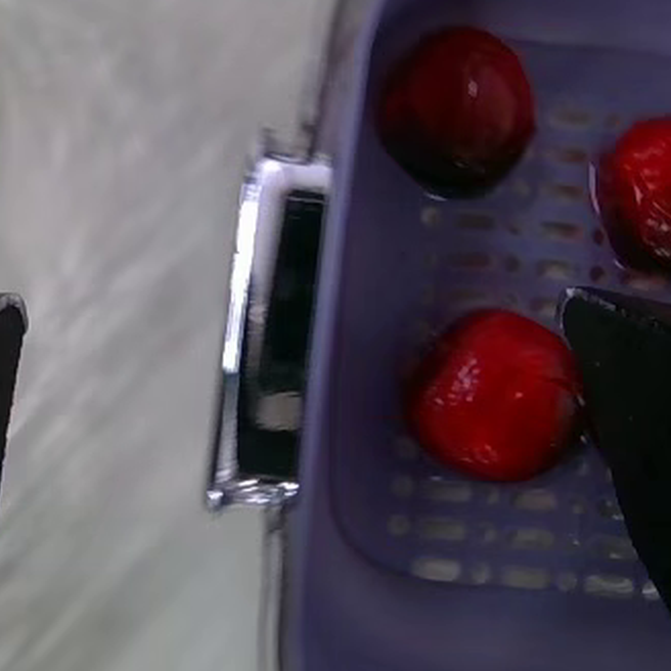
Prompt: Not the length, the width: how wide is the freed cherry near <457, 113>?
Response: About 3cm

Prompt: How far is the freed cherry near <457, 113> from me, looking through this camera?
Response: About 15cm

